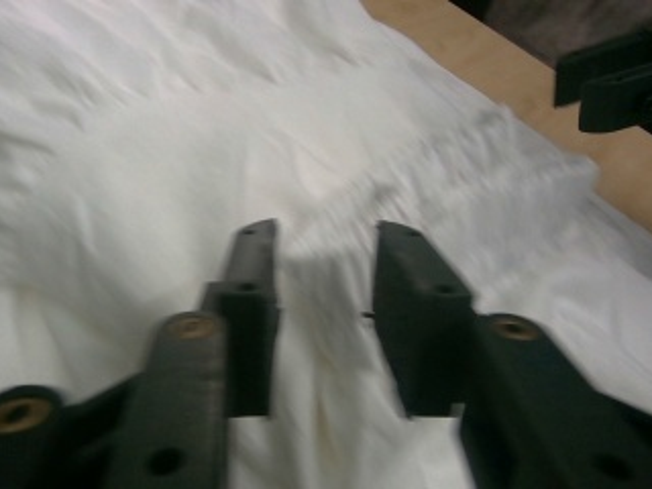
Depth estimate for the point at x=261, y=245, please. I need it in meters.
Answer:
0.096 meters
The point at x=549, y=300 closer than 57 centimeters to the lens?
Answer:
yep
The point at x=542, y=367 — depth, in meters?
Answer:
0.063 meters
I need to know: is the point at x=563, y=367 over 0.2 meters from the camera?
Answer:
nope
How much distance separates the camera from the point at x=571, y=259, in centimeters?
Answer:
28.0 centimeters
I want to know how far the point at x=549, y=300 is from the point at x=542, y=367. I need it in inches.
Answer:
8.4 inches
